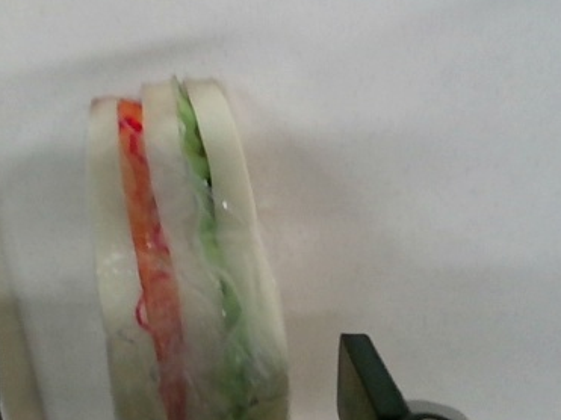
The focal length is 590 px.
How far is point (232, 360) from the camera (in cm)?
16.0
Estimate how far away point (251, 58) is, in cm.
20.4
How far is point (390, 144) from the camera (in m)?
0.203
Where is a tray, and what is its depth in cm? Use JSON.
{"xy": [455, 11], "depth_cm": 19.1}
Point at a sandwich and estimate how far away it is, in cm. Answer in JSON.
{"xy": [191, 284], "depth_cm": 16.3}
